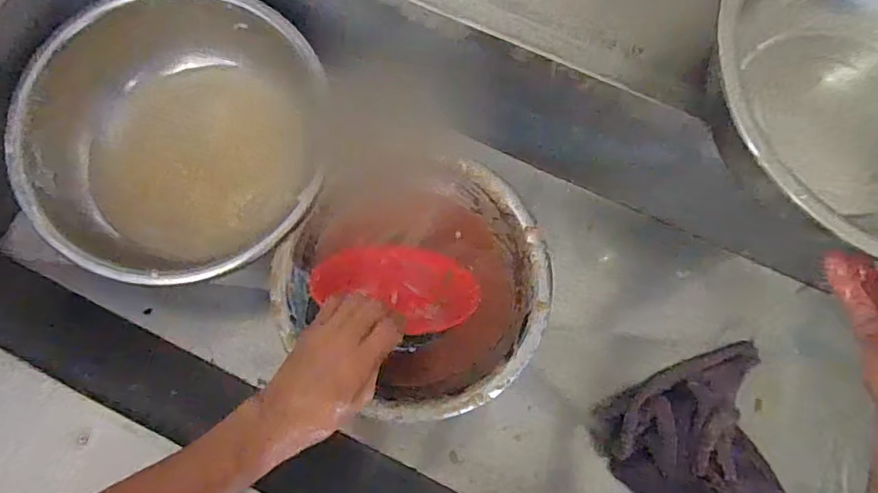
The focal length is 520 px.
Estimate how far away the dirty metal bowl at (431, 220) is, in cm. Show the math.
Endpoints: (270, 290), (553, 290)
Actual span ~ 31.8 cm
Apparent span = 553 - 270 = 283 px
Distance from the camera = focal length * actual span / apparent span = 520 * 31.8 / 283 = 58.4 cm
